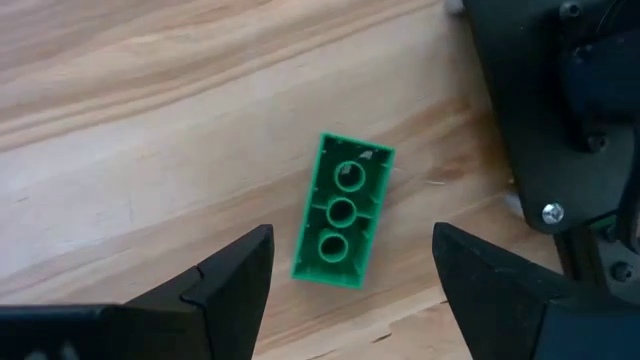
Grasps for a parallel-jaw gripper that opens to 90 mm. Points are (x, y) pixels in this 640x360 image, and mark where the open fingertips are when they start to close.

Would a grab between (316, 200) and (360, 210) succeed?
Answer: No

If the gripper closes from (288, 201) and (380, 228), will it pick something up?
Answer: Yes

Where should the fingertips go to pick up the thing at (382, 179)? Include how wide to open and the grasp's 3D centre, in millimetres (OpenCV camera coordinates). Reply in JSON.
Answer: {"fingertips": [[282, 193], [392, 217]], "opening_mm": 57, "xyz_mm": [6, 12, 163]}

